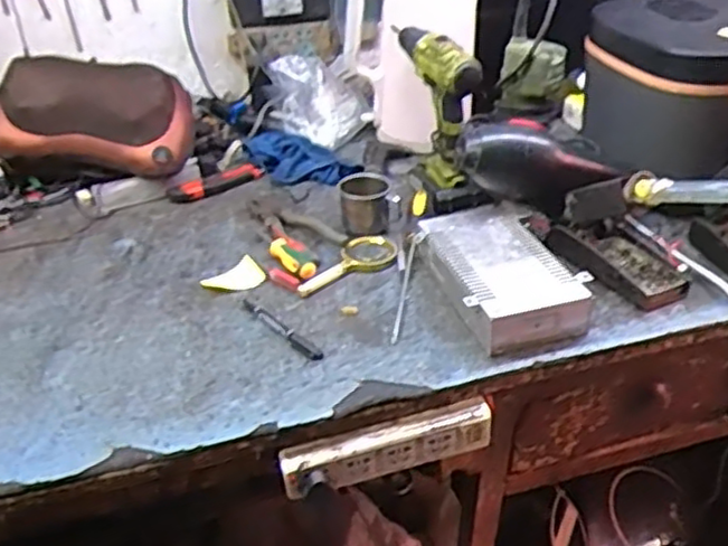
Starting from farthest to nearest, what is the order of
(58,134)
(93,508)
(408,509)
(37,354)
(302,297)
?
(408,509) → (58,134) → (302,297) → (37,354) → (93,508)

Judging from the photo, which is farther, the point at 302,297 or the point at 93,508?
the point at 302,297

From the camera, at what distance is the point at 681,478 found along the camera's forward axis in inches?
56.39

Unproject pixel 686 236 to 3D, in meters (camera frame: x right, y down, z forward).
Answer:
(0.423, -0.048, 0.993)

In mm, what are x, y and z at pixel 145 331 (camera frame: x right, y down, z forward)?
(-246, 66, 854)

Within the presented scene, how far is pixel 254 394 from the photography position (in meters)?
0.761

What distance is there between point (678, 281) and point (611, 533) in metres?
0.732

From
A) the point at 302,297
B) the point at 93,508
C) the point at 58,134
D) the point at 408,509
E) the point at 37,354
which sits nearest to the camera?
the point at 93,508

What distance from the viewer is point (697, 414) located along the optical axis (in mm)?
968

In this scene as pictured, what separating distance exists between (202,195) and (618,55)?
0.628 meters

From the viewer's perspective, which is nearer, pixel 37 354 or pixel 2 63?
pixel 37 354

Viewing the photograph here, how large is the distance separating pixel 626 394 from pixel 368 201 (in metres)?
0.408

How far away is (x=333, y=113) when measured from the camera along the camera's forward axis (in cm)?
128.8

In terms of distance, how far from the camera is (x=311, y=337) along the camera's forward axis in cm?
84.1

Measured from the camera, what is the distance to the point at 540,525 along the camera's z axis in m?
1.262

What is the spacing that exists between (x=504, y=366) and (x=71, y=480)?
0.428m

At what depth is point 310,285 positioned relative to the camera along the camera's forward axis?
91.5cm

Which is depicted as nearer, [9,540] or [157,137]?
[9,540]

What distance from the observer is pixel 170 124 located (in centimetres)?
107.8

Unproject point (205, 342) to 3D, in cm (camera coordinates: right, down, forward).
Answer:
(-17.5, 7.7, 83.6)

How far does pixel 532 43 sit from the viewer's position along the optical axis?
42.46 inches

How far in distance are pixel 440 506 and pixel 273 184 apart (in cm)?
58.3

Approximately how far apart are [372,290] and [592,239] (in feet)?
0.917
